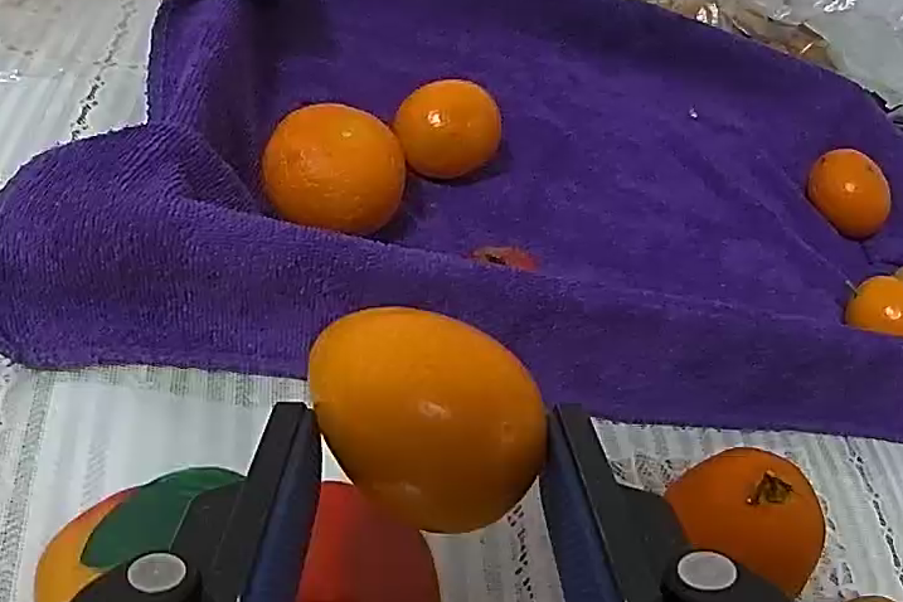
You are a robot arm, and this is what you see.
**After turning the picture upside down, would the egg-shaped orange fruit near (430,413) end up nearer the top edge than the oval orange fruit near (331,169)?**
Yes.

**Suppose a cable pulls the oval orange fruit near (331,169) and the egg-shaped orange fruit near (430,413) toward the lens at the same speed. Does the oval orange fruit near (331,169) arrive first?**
No.

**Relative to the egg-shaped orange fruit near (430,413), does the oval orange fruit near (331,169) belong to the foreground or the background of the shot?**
The background.

